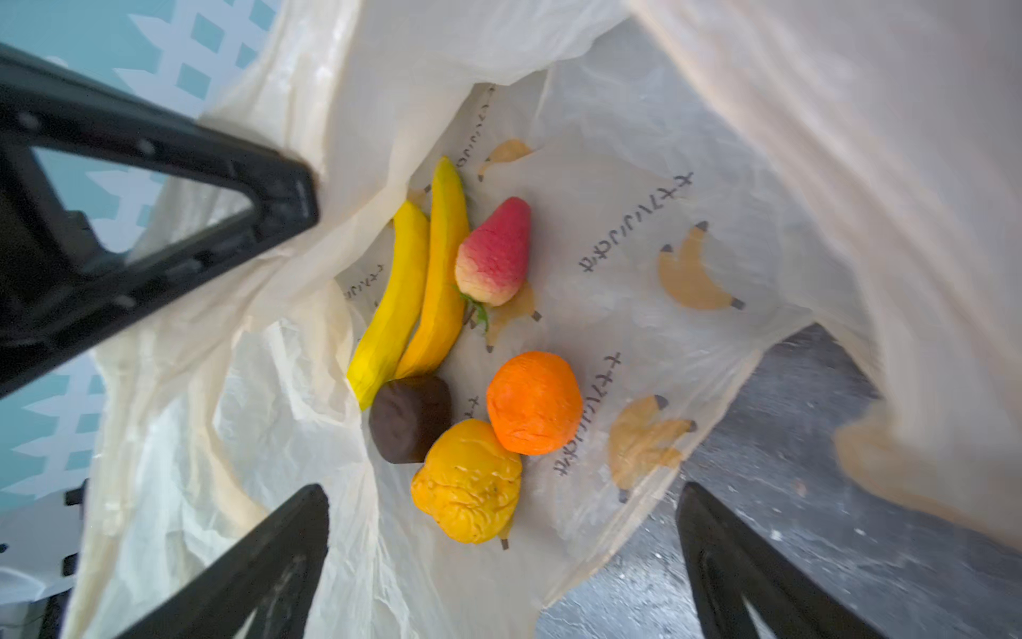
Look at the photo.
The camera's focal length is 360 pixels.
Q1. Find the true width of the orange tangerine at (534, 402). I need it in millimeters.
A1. 58mm

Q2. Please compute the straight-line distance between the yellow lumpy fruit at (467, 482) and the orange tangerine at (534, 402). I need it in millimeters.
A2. 58mm

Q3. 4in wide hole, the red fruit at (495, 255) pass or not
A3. yep

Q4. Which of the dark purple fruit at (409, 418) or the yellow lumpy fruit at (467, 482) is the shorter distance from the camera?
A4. the yellow lumpy fruit

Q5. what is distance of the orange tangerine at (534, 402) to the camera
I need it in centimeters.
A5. 21.1cm

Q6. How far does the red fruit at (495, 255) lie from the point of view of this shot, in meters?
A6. 0.228m

